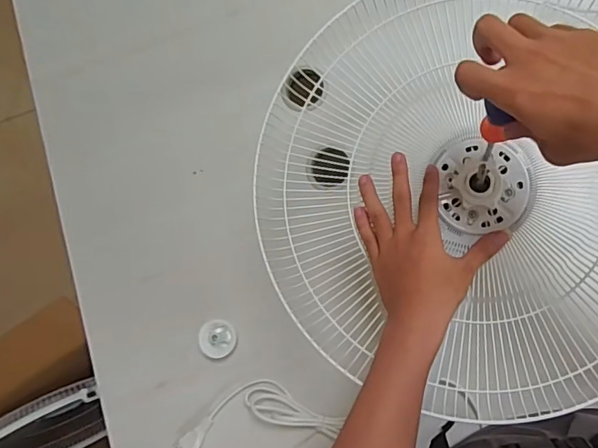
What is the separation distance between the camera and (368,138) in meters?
0.545

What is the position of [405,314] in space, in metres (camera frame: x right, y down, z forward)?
(0.095, 0.080, 0.448)

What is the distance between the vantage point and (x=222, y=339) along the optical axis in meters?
0.715

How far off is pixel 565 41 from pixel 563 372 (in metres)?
0.308

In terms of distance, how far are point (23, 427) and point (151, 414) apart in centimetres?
72.8

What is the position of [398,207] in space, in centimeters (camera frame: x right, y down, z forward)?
(10.0, -1.7, 50.3)

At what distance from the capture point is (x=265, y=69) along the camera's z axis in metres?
0.760

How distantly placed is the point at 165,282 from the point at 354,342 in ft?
1.130

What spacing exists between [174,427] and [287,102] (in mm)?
463

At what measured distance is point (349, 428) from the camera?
0.421 metres

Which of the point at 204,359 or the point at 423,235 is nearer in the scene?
the point at 423,235

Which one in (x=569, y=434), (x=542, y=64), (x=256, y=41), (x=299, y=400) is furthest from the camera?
(x=256, y=41)

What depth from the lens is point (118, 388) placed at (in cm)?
76.3

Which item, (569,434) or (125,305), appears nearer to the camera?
(569,434)

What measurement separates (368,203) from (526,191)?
0.540 ft

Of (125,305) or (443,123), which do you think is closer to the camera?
(443,123)

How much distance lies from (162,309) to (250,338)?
130mm

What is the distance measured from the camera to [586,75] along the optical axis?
28.2cm

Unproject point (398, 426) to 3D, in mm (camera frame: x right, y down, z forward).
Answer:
(81, 163, 412)

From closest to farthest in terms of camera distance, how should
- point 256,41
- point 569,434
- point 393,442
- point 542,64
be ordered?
point 542,64 → point 393,442 → point 569,434 → point 256,41

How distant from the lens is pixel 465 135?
20.42 inches

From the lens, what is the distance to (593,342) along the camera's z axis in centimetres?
44.6

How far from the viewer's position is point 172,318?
2.477ft
